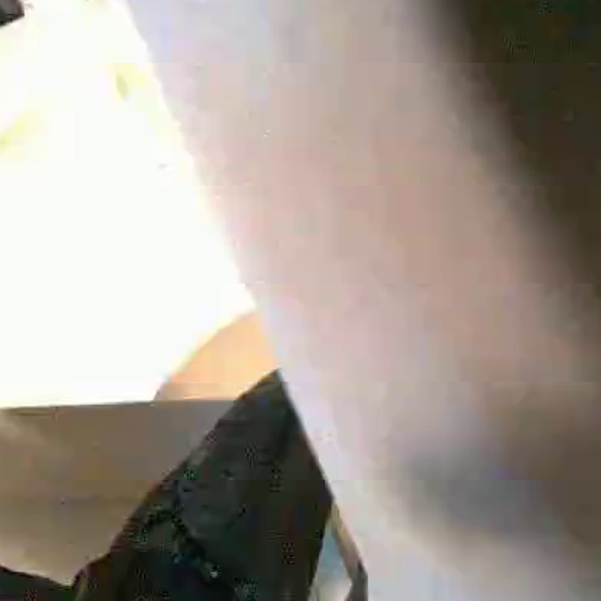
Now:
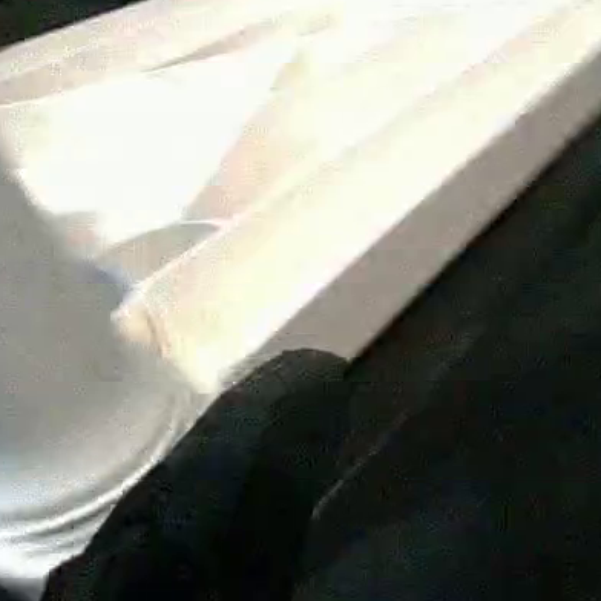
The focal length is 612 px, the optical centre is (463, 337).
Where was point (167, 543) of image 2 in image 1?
on the gripper
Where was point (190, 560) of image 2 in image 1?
on the gripper
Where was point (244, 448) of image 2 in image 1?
on the gripper
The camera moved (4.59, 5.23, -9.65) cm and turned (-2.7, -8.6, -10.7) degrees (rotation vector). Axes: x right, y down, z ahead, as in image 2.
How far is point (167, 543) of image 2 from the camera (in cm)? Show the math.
In image 1: it moves with the camera, so can't triangulate
Depth by eye ≈ 6.7 cm
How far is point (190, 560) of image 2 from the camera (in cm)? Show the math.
In image 1: it moves with the camera, so can't triangulate
Depth by eye ≈ 6.7 cm
